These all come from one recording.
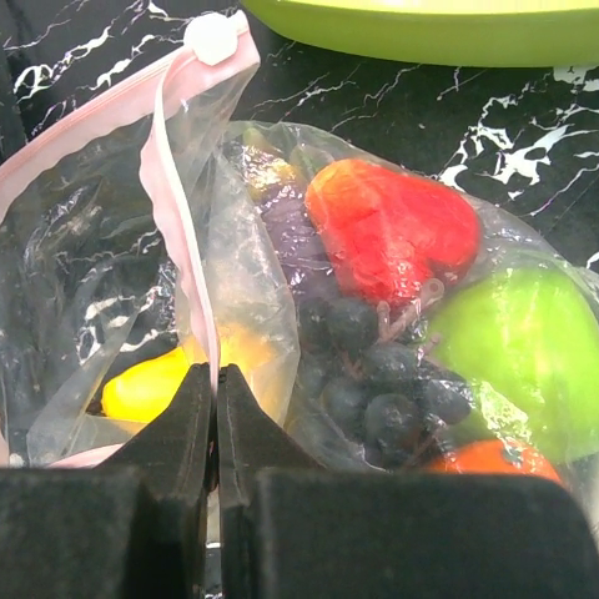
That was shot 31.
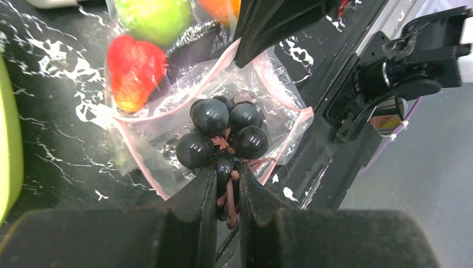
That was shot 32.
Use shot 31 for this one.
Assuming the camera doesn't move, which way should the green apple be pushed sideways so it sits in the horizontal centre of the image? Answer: Left
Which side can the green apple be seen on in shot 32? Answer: Left
